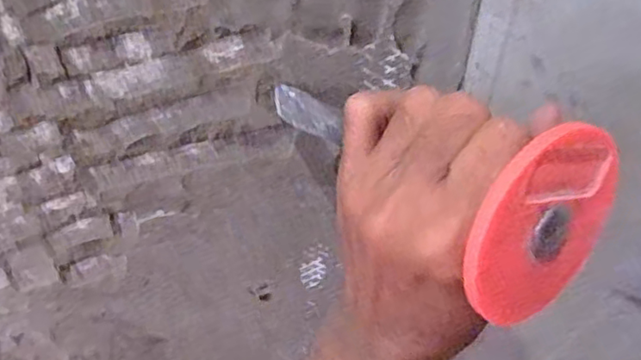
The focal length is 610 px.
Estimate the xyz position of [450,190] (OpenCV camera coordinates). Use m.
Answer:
(0.046, 0.004, 0.214)

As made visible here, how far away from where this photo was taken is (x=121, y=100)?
35.1cm

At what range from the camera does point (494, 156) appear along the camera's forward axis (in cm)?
21.1

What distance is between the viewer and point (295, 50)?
1.089ft

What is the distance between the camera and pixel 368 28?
0.326 meters

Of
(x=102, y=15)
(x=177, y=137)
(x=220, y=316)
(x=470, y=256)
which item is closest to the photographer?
(x=470, y=256)

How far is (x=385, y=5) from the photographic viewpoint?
1.047ft

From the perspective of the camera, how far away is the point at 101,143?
0.366 metres

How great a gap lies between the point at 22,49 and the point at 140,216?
122 mm

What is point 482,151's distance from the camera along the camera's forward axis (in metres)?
0.215

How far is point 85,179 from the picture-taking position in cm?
37.9

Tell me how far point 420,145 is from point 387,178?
0.059 feet

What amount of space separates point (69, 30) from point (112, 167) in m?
0.088

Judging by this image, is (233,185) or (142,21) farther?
(233,185)

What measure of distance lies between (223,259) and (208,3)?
0.570ft

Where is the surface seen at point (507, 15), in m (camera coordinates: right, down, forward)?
(0.098, -0.086, 0.320)

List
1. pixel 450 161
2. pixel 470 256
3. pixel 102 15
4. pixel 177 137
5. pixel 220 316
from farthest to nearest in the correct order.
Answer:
pixel 220 316
pixel 177 137
pixel 102 15
pixel 450 161
pixel 470 256

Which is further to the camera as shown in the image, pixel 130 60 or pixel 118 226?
pixel 118 226

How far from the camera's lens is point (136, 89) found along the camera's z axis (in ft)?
1.141

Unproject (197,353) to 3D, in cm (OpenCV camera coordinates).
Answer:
(-9.3, 13.2, 46.2)

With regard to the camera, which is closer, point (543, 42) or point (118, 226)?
point (543, 42)

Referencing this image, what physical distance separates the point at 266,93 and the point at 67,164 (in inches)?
5.26

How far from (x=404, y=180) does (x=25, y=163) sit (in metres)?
0.257
